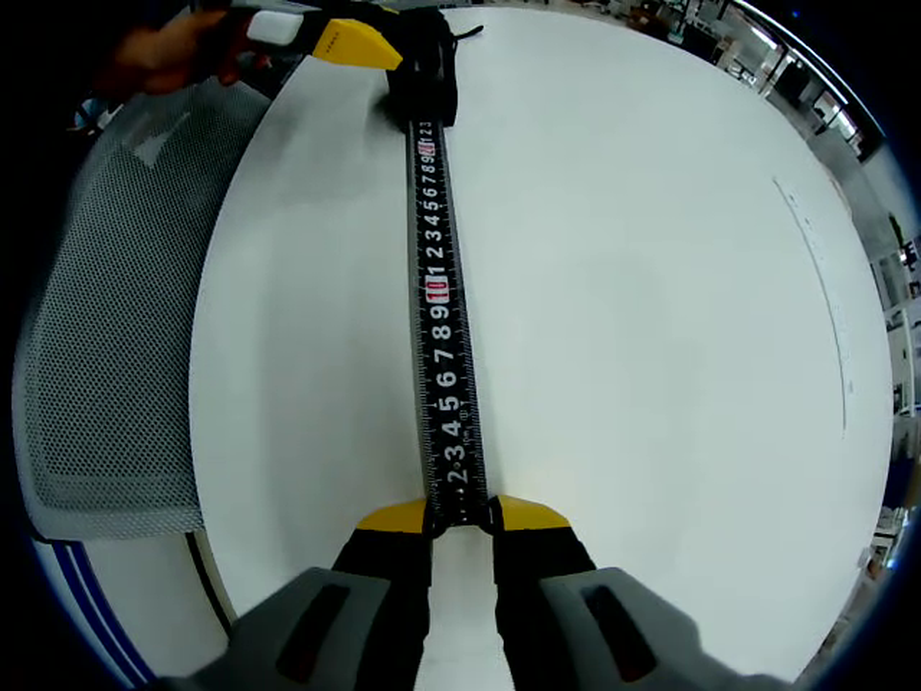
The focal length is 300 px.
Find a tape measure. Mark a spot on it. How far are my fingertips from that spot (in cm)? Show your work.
Where the fingertips would meet: at (475, 495), depth ≈ 12.5 cm
Tape measure: at (446, 382), depth ≈ 12.0 cm
Forward = object depth - fingertip depth = 12.0 - 12.5 = -0.5 cm
Right of the fingertips ≈ -1.2 cm
Down from the fingertips ≈ -5.2 cm
Distance = √(forward² + right² + down²) = √((-0.5)² + (-1.2)² + (-5.2)²) = 5.4 cm
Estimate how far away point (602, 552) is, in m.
0.12
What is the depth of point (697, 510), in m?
0.12
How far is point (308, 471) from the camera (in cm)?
13.0
